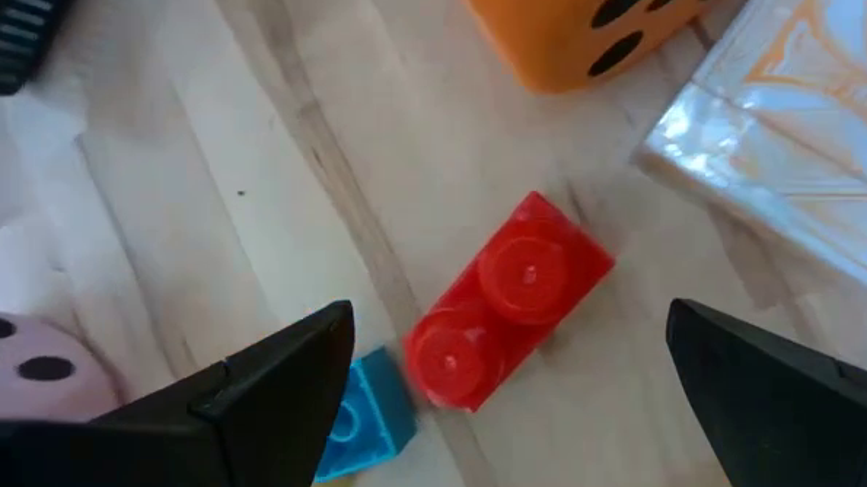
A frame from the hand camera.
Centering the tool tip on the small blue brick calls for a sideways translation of 4.1 centimeters left.
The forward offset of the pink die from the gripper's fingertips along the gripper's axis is 4.9 centimeters.
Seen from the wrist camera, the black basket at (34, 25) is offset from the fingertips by 18.8 centimeters left.
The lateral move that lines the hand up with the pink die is 16.6 centimeters left.
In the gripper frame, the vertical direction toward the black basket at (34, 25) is up.
